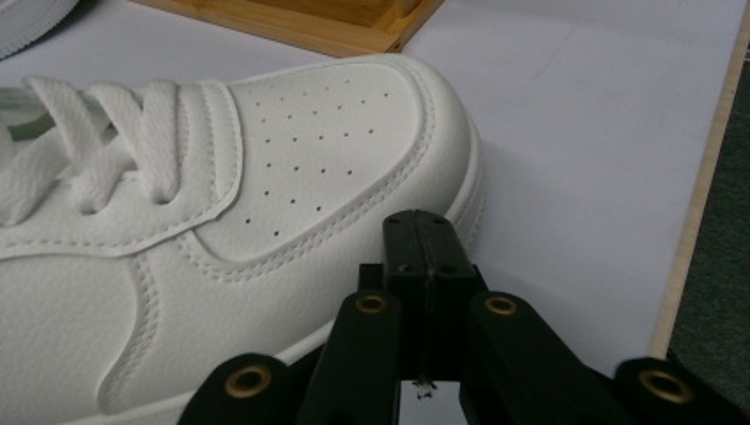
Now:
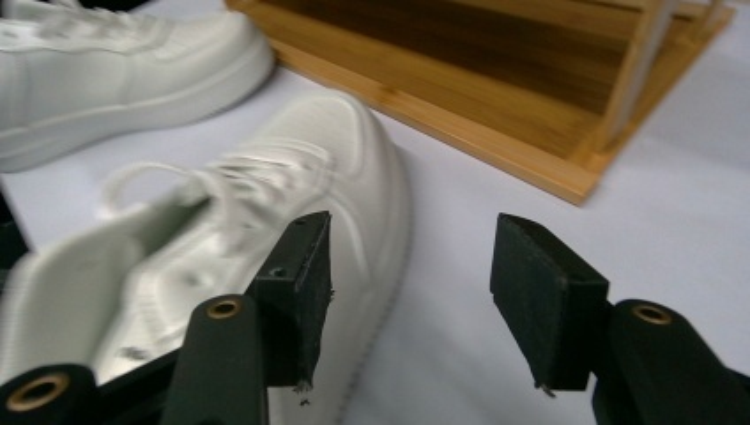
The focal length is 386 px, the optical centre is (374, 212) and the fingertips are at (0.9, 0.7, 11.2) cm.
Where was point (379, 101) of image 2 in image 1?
[197, 7]
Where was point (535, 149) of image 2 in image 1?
[342, 24]
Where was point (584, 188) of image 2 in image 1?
[383, 48]
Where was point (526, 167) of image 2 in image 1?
[333, 40]
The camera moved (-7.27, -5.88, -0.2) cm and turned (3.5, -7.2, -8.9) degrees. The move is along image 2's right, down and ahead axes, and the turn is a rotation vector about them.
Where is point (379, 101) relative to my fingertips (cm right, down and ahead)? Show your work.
In image 1: (197, 7)
Lens distortion: small
With the camera's turn undone = (197, 7) rotated by (-3.5, 7.2, 8.9) degrees = (286, 25)
Disparity in x = 286 - 379 = -93 px
Pixels from centre = 286 - 374 = -88 px
Depth = (focal length · move right - pixels from centre · move ahead) / disparity = (386 · (-7.27) - (-88) · (-0.2)) / (-93) = (-2806.22 - 17.6) / (-93) = -2823.82 / (-93) = 30.4 cm
Right of the camera = (x - centre x) · depth / focal length = (379 - 374) · 30.4 / 386 = 0.4 cm
Down from the camera = (y - centre y) · depth / focal length = (101 - 212) · 30.4 / 386 = -8.7 cm
Offset = (right, down, depth) - fingertips = (0.4, -8.7, 30.4) - (0.9, 0.7, 11.2) = (-0.5, -9.4, 19.2) cm
If I closed now, would that point be between the fingertips? no
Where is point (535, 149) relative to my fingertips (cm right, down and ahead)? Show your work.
In image 1: (342, 24)
Lens distortion: small
With the camera's turn undone = (342, 24) rotated by (-3.5, 7.2, 8.9) degrees = (418, 53)
Disparity in x = 418 - 535 = -117 px
Pixels from centre = 418 - 374 = 44 px
Depth = (focal length · move right - pixels from centre · move ahead) / disparity = (386 · (-7.27) - 44 · (-0.2)) / (-117) = (-2806.22 - (-8.8)) / (-117) = -2797.42 / (-117) = 23.9 cm
Right of the camera = (x - centre x) · depth / focal length = (535 - 374) · 23.9 / 386 = 10.0 cm
Down from the camera = (y - centre y) · depth / focal length = (149 - 212) · 23.9 / 386 = -3.9 cm
Offset = (right, down, depth) - fingertips = (10.0, -3.9, 23.9) - (0.9, 0.7, 11.2) = (9.1, -4.6, 12.7) cm
If I closed now, would that point be between the fingertips? no
